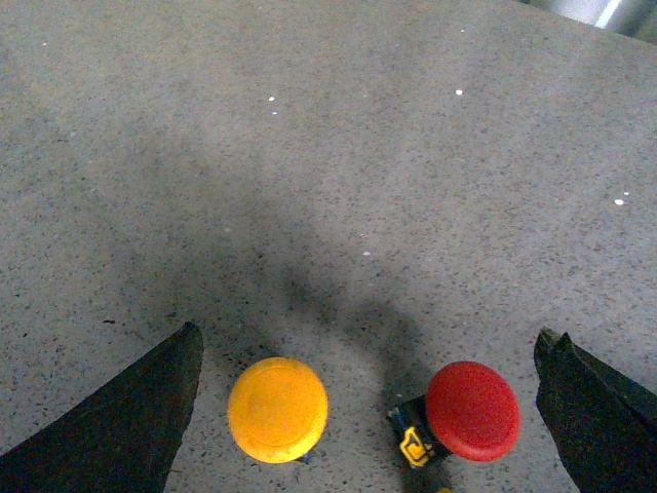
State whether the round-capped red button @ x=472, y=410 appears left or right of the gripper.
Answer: right
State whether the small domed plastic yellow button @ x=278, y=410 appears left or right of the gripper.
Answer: left
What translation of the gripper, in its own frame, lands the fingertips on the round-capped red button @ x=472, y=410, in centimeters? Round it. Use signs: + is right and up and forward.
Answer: 5, -6, 3
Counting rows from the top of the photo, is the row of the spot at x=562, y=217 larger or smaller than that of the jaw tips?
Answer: smaller
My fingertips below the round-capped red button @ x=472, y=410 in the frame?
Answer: no
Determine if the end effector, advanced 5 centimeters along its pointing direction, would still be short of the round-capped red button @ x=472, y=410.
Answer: no
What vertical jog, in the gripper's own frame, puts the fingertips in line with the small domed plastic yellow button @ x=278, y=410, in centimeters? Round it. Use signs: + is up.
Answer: -5
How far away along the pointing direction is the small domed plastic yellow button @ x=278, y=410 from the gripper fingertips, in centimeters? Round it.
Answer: 2
